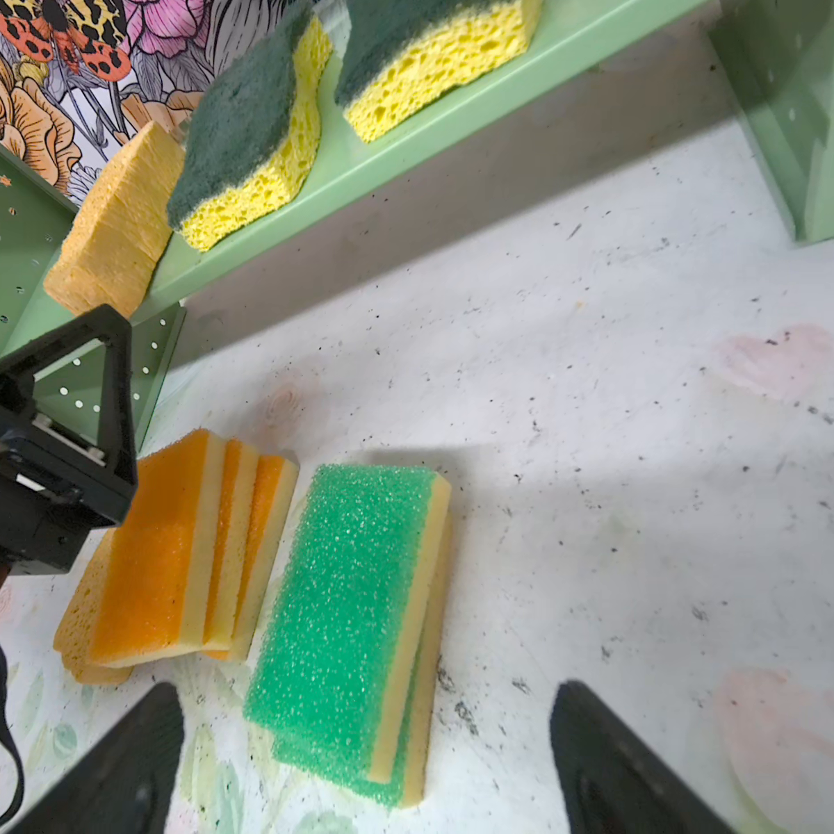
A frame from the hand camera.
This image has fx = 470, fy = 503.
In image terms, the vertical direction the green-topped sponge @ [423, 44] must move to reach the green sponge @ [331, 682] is down.
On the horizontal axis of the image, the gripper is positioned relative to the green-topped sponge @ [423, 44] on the left.
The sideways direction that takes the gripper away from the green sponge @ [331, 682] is right.
